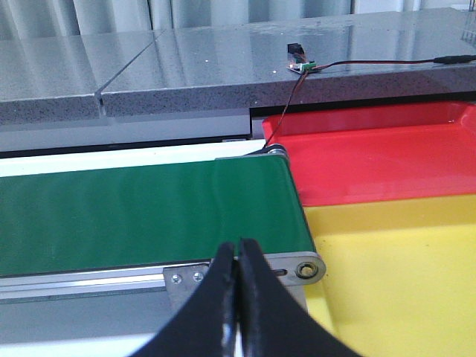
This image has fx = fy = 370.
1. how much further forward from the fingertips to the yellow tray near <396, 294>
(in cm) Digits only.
15.2
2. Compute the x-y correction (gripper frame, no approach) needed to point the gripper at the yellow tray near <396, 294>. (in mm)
right: 128, down: 131
